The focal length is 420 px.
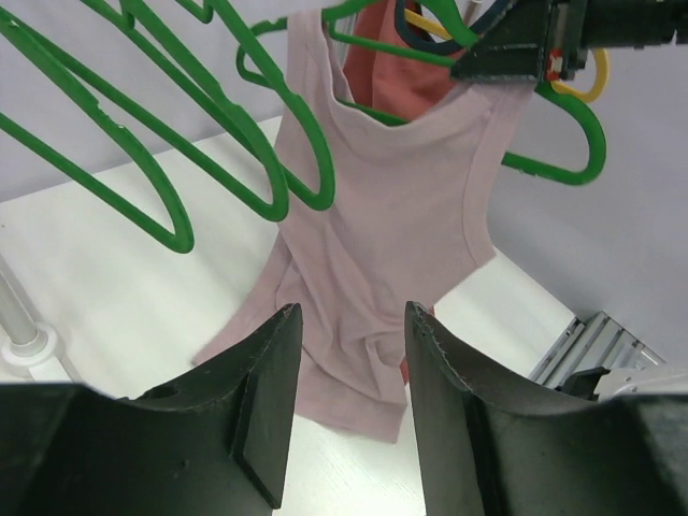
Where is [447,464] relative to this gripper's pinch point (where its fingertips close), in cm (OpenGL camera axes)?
(1.8, -2.1, 6.8)

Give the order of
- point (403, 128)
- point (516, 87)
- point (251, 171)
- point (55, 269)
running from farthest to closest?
point (251, 171) → point (55, 269) → point (403, 128) → point (516, 87)

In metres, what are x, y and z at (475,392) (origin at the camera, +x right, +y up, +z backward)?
(0.022, -0.023, -0.073)

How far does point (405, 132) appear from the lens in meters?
0.383

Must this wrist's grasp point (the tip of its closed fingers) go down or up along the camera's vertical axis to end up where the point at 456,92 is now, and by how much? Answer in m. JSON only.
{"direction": "up", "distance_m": 0.166}

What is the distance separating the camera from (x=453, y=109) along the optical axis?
0.362 meters

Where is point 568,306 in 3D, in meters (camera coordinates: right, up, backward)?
(0.404, -0.089, -0.771)

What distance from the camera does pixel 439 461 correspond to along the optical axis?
0.293ft

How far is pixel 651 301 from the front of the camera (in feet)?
2.291

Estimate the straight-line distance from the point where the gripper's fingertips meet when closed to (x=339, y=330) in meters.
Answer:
0.447

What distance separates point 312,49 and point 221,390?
16.70 inches

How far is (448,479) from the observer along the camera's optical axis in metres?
0.080

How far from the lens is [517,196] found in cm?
78.5

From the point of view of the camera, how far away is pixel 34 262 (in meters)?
0.573

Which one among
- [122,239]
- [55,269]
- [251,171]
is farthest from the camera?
[251,171]

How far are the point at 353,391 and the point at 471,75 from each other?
412 mm

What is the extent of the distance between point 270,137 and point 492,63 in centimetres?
60.2

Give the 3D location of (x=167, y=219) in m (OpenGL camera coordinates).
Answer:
(-0.292, 0.062, -0.669)

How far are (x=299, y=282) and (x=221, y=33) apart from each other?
439 millimetres

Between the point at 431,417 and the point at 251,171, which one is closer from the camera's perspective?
the point at 431,417

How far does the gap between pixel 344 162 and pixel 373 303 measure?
18.0 cm

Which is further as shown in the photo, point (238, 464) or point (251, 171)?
point (251, 171)

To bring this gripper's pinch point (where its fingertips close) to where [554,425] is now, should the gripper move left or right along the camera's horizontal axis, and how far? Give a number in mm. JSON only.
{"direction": "right", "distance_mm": 21}

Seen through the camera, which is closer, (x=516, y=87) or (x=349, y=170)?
(x=516, y=87)

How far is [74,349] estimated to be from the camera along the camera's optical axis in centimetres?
51.6

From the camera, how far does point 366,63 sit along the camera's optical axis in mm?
543

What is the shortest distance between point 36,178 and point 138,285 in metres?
0.250
